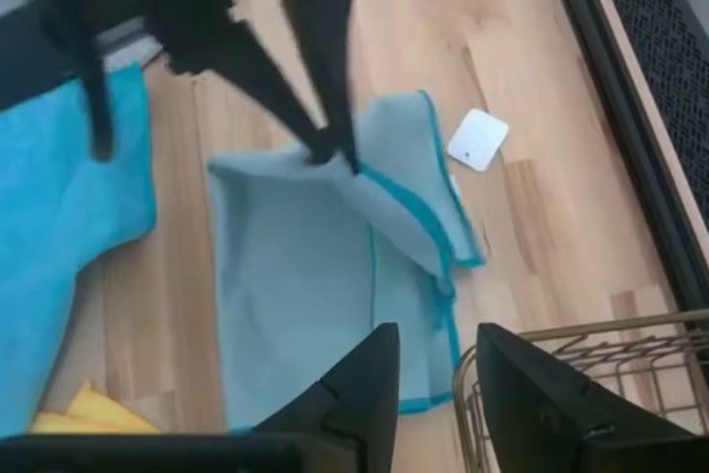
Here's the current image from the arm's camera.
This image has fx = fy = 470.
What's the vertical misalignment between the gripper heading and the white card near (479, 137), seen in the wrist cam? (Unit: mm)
18 up

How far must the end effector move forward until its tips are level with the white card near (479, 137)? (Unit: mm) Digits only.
283

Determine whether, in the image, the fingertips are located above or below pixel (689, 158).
Below

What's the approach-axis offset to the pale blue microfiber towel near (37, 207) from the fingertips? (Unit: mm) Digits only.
227

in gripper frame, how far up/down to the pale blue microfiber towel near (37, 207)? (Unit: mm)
25 down

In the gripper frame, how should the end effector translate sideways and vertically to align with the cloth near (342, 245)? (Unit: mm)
49 left; 53 down

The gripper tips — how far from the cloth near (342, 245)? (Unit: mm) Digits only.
236

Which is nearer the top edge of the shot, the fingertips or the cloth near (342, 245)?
The cloth near (342, 245)

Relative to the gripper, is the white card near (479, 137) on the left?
Nope

